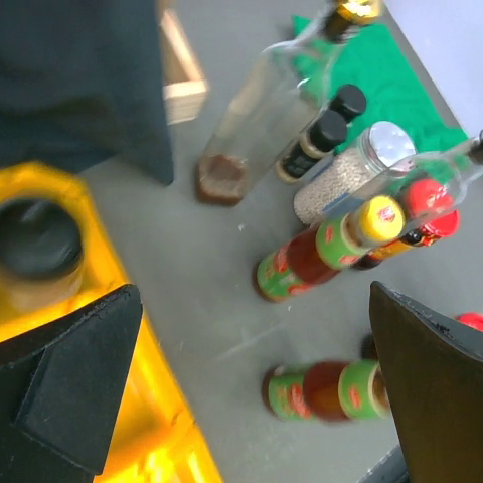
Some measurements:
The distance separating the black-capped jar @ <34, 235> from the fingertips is 17.6 centimetres.
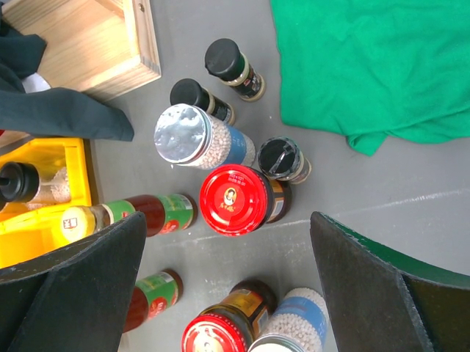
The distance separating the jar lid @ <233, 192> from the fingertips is 11.2 centimetres.
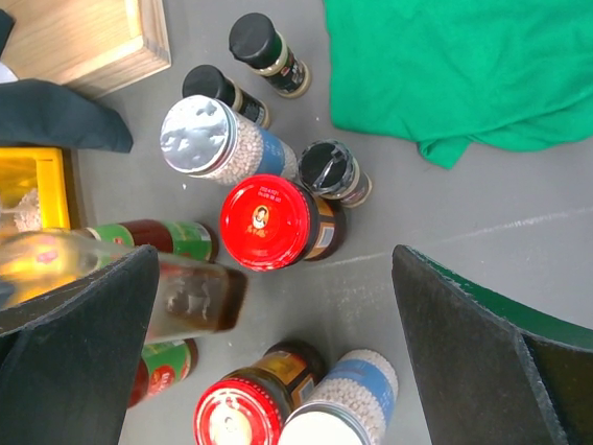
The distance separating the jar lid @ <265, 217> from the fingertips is 13.0 centimetres.
